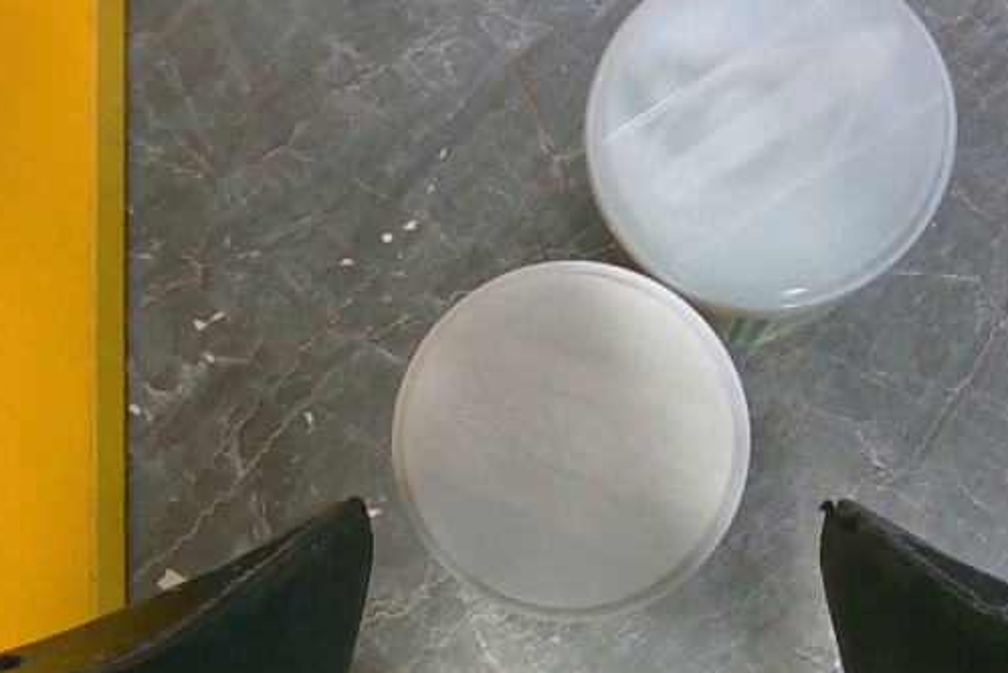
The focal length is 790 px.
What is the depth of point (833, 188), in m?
0.144
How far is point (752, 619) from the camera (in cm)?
21.1
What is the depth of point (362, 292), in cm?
22.3
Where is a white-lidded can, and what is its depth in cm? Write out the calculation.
Pixel: (770, 124)
Opposite edges: (617, 234), (923, 26)
Size in the image = √((923 − 617)² + (234 − 26)²) = 370 px
True size ≈ 6.7 cm
Depth = focal length × true size ÷ size in the image = 790 × 6.7 ÷ 370 = 14.3 cm
